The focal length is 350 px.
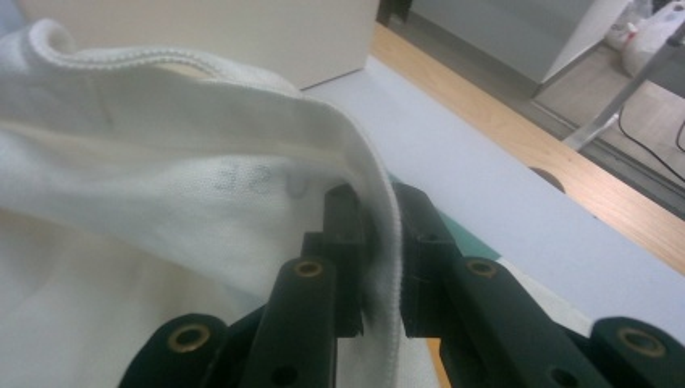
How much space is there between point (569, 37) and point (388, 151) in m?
1.437

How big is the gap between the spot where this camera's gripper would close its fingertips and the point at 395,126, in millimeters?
254

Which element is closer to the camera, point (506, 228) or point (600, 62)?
point (506, 228)

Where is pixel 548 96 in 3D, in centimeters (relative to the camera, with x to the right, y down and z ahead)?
(92.8, -44.1, 155.7)

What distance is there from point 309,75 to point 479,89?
22.6cm

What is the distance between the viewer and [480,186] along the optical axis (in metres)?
0.314

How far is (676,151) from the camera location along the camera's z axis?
144.3 centimetres

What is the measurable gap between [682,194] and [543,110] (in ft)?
1.900

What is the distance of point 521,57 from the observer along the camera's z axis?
148.4 centimetres

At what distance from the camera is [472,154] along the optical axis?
0.338 m

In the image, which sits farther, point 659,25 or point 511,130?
point 659,25

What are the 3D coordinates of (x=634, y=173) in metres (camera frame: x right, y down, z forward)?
(1.141, -0.082, 1.353)

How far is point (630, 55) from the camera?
1.780 m

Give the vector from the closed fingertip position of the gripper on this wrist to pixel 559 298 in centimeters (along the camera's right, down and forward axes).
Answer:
(15.1, 6.8, 14.3)

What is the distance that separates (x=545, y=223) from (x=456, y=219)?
0.260 feet

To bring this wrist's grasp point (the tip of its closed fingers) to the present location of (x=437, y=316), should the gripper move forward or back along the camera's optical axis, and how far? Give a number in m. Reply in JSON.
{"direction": "back", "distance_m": 0.037}

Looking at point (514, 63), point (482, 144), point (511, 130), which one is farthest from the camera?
point (514, 63)

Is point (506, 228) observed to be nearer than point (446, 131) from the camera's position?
Yes

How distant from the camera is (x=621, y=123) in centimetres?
151.2

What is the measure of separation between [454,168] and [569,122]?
1.456 meters

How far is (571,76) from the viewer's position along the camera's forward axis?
5.544ft

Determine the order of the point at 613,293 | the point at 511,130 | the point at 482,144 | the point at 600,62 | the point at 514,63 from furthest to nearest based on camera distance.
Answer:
the point at 600,62
the point at 514,63
the point at 511,130
the point at 482,144
the point at 613,293

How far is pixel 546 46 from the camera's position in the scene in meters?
1.406

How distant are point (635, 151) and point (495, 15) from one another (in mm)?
802

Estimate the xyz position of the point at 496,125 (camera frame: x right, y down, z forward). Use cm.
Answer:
(18.0, -8.0, 40.3)

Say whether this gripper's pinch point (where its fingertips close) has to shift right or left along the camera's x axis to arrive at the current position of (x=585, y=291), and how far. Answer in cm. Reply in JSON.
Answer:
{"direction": "right", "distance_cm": 17.4}

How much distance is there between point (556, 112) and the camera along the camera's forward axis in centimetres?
149.5
